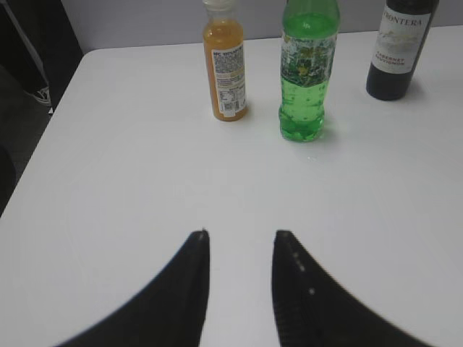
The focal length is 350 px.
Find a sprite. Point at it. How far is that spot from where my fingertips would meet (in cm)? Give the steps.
Where the fingertips would meet: pixel (240, 259), depth: about 12.0 cm
Sprite: pixel (307, 80), depth: about 39.3 cm
Ahead = object depth - fingertip depth = 39.3 - 12.0 = 27.3 cm
Right of the fingertips: about 8.0 cm
Down from the fingertips: about -12.4 cm
Total distance = sqrt(ahead^2 + right^2 + down^2) = sqrt(27.3^2 + 8.0^2 + (-12.4)^2) = 31.0 cm
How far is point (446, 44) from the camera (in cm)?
61.1
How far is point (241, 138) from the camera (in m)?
0.491
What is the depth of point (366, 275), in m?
0.345
